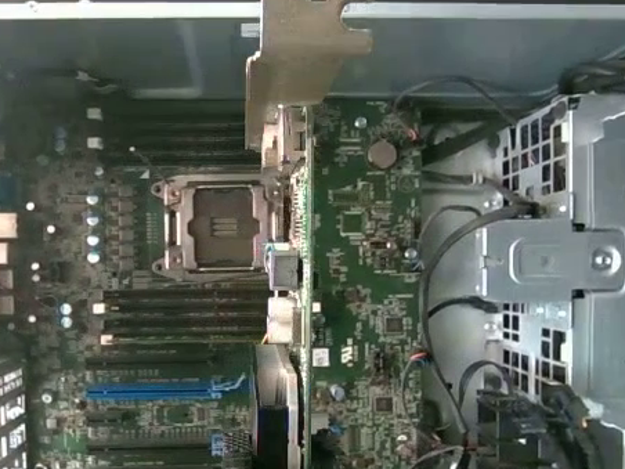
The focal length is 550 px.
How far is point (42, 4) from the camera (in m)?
0.240
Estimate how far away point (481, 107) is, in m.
0.397
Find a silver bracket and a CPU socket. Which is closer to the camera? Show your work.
Silver bracket: pixel (539, 260), depth ~ 31.5 cm
CPU socket: pixel (220, 216), depth ~ 38.9 cm
Compare the depths: 31.5 < 38.9
Closer: silver bracket
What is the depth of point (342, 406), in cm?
39.6
